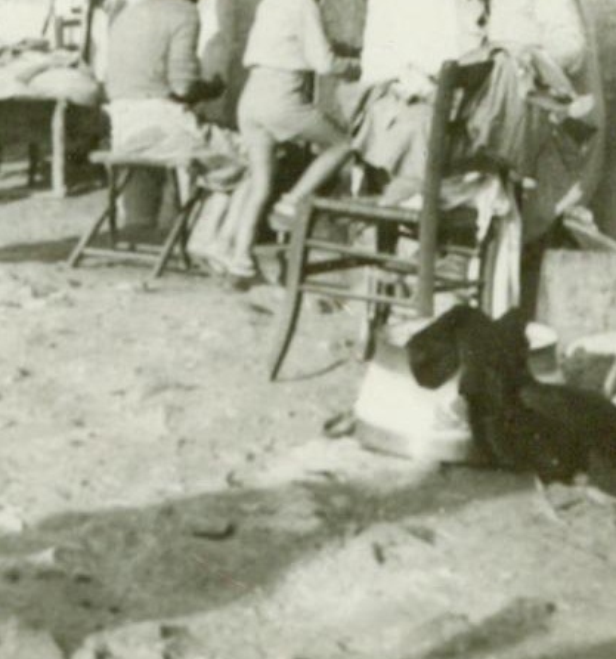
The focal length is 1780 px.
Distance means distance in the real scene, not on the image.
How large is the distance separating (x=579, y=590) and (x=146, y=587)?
104cm

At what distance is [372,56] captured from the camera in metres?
8.87

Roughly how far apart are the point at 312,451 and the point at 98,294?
86.4 inches

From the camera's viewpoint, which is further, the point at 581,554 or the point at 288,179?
the point at 288,179

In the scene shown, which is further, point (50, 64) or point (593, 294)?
point (50, 64)

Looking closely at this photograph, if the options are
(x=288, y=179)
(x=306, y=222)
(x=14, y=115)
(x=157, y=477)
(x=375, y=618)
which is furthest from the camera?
(x=14, y=115)

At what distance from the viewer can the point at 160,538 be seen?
4608mm

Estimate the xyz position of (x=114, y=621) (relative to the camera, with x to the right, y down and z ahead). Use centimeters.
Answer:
(-44, 65, 405)

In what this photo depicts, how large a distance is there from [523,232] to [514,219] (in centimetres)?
17

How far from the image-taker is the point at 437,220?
5.72 meters

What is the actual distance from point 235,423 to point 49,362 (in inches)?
35.5

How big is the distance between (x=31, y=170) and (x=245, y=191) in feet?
9.76

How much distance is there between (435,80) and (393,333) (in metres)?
1.07

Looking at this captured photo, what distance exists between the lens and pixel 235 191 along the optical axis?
7.89 m

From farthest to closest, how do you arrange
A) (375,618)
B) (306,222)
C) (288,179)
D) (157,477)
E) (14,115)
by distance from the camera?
(14,115), (288,179), (306,222), (157,477), (375,618)

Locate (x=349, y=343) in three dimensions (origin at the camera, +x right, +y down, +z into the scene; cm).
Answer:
(15, 5, 677)

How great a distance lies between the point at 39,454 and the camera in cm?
521

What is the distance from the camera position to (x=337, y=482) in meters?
5.15

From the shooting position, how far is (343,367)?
21.0ft

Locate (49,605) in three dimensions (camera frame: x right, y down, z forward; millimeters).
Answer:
(-593, 630, 4109)

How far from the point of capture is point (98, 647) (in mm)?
3890

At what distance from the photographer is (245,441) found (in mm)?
5481

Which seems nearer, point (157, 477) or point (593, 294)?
point (157, 477)
